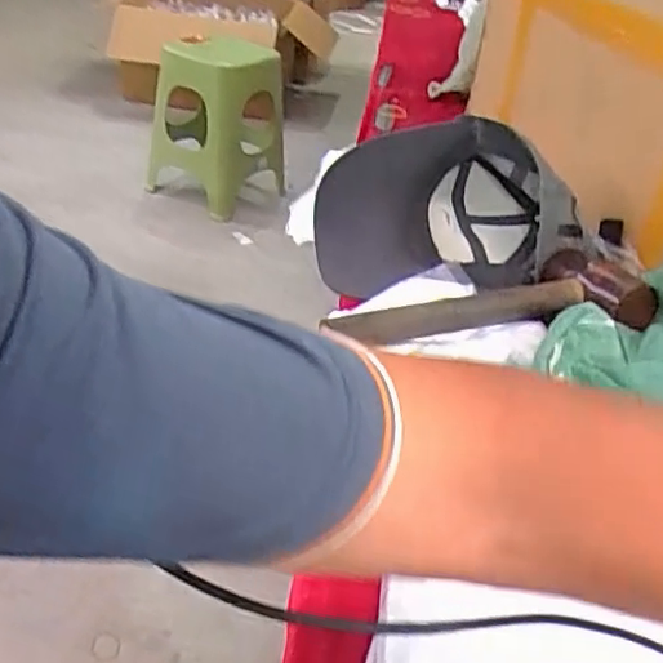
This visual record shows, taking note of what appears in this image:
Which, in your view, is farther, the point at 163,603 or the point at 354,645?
the point at 163,603

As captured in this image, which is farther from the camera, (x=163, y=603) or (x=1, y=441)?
(x=163, y=603)

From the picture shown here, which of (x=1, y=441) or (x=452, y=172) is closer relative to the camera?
(x=1, y=441)

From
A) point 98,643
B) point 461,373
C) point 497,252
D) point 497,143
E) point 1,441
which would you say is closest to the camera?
point 1,441

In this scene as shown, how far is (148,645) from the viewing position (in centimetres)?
124.6

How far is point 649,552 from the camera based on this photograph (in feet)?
0.86

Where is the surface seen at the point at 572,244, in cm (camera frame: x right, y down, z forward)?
(24.0, -8.7, 77.5)

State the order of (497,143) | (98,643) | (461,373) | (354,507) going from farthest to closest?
(98,643) → (497,143) → (461,373) → (354,507)

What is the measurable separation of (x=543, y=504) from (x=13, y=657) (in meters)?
1.19

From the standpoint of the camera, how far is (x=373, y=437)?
239 millimetres

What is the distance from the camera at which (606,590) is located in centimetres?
27.9

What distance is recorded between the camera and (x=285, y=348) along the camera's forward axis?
240 mm

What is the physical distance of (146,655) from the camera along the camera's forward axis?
1235 millimetres

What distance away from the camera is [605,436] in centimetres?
25.6

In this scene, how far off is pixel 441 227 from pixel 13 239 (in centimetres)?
62.7

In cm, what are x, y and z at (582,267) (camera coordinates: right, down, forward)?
(22.8, -5.8, 70.8)

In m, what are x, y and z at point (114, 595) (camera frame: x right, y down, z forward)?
(-0.361, 0.439, 1.285)

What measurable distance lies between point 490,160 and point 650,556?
1.779ft

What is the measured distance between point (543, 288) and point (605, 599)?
0.42 metres

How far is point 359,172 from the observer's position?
2.483ft

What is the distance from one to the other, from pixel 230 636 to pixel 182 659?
8.5cm

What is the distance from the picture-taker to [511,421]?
0.856 ft

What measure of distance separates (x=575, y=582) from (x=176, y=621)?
1100 mm
